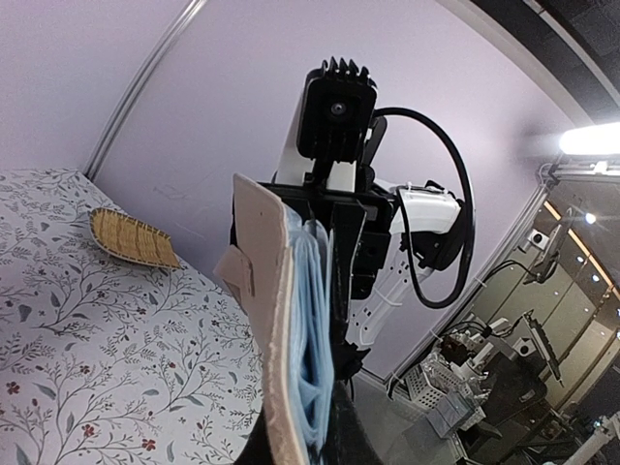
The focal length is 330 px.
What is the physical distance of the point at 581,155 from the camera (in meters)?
0.538

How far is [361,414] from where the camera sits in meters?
0.636

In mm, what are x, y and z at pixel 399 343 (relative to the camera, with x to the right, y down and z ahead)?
(247, 309, 821)

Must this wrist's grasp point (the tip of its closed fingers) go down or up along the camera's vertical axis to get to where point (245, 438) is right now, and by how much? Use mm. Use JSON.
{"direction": "down", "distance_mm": 250}

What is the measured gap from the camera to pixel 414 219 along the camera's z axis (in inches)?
15.67

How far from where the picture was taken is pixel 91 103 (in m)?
0.651

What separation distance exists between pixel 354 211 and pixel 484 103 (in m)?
0.755

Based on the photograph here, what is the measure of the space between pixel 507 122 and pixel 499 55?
18.7cm

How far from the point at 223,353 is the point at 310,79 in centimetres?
52.9

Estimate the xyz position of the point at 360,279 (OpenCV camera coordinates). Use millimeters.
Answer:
(36, 34, 214)

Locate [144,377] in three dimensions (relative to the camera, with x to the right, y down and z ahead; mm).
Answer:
(-223, 206, 385)

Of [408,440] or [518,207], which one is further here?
[518,207]

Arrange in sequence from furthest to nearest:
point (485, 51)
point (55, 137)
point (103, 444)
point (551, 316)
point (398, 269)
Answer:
1. point (551, 316)
2. point (485, 51)
3. point (55, 137)
4. point (398, 269)
5. point (103, 444)

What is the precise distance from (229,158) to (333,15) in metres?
0.452

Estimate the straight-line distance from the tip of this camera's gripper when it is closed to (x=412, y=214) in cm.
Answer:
33.0

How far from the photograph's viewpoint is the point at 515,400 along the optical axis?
4.740 feet

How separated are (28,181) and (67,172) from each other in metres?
0.165

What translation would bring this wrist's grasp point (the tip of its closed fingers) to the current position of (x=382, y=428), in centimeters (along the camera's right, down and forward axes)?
(16.5, 39.1, 52.9)

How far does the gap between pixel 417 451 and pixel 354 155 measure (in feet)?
2.409

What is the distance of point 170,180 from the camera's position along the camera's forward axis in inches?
31.36

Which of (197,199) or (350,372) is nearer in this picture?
(350,372)

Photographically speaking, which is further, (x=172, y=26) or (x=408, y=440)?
(x=172, y=26)

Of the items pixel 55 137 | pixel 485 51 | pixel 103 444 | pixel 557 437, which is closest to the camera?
pixel 103 444

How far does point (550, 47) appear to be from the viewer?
1500 mm

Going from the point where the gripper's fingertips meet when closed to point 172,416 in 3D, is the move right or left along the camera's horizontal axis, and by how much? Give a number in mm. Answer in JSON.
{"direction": "left", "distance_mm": 175}

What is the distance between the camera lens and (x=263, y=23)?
0.723 metres

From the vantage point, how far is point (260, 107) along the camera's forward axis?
75.5 cm
